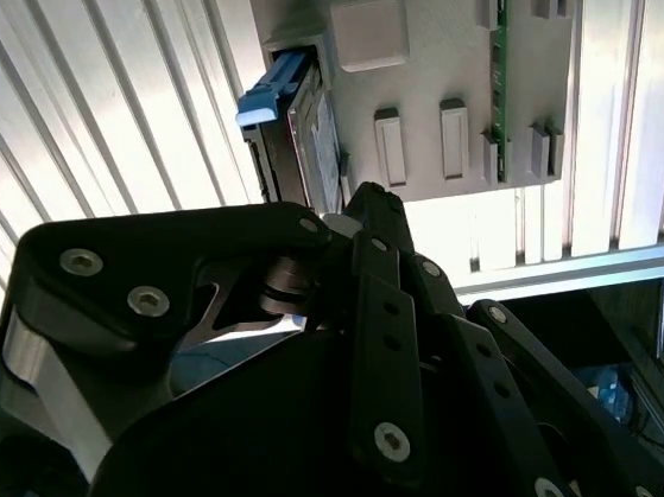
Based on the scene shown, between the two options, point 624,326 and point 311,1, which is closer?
point 311,1

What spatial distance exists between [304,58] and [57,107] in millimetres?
210

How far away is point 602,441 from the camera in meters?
0.084

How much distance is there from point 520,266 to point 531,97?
15.3 cm

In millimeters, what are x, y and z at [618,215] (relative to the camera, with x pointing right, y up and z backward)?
(238, 28, -382)

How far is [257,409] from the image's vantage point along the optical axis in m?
0.072

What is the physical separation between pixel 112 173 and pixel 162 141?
0.054 metres

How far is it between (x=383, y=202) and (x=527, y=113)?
236 millimetres

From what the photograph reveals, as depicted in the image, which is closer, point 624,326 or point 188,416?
point 188,416

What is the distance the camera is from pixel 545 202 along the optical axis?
14.88 inches

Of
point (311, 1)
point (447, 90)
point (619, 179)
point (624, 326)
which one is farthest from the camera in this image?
point (624, 326)

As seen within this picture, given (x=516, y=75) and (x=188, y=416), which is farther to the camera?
(x=516, y=75)

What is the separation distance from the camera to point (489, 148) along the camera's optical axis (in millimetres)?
331

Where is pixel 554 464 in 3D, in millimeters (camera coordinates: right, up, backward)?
(34, -33, -71)

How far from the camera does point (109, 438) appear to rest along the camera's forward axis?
6.7cm

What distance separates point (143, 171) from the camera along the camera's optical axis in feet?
1.249

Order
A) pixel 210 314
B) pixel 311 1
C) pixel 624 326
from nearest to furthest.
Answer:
pixel 210 314 → pixel 311 1 → pixel 624 326

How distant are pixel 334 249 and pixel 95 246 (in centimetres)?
5.6

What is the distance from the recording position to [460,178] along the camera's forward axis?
1.172 feet

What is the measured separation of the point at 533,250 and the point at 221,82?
29.1 centimetres

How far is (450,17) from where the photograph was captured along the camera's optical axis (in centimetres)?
30.2

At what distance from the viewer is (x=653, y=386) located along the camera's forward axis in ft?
4.793

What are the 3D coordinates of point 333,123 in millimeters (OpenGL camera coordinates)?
(1, 88, -332)
